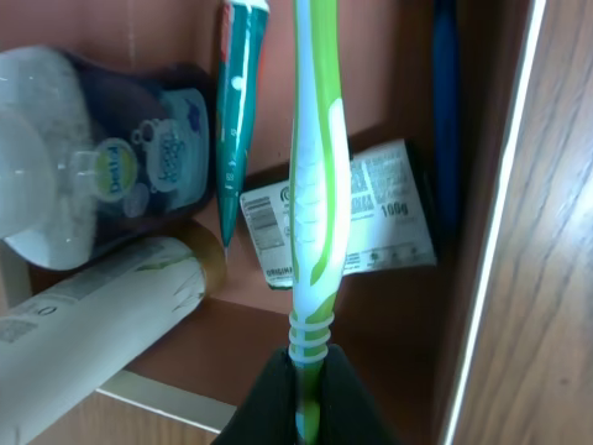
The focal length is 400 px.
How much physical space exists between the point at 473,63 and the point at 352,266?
0.10 meters

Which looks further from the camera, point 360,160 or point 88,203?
point 360,160

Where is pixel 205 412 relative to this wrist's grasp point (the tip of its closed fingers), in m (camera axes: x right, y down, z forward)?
(-0.037, 0.045, 0.070)

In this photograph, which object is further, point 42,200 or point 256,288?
point 256,288

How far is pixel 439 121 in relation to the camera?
17.6cm

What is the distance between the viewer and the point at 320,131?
0.08 metres

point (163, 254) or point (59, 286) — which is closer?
point (59, 286)

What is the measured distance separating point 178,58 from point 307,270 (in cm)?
17.7

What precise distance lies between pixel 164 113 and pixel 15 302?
0.364 ft

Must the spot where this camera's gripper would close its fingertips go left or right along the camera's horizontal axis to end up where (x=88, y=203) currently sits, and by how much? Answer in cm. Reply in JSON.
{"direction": "left", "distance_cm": 7.2}

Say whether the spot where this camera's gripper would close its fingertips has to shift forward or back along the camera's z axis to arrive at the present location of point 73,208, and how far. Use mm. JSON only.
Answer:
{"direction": "forward", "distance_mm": 41}

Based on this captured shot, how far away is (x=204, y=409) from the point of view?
166 mm

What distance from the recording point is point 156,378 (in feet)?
0.60

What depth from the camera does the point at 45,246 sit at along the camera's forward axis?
141 millimetres

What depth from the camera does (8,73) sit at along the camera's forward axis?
0.13 metres

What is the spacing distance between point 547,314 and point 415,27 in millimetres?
149

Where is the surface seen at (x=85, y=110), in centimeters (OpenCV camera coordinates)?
(-6.9, -3.7, 13.2)

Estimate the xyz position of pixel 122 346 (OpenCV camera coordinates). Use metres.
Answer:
(-0.070, 0.050, 0.161)

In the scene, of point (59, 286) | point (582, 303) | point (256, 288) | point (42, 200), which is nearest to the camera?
point (42, 200)

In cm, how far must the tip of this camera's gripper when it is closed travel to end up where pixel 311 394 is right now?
2.3

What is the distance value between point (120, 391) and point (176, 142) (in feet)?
0.36

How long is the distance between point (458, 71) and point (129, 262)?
16.8cm

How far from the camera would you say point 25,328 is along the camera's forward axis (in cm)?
13.8

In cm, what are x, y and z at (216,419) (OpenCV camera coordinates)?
(-3.2, 8.0, 16.1)

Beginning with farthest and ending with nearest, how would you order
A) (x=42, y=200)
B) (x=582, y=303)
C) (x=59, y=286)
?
(x=582, y=303) > (x=59, y=286) > (x=42, y=200)

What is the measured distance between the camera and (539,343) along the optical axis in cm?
19.9

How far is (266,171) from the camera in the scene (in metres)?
0.22
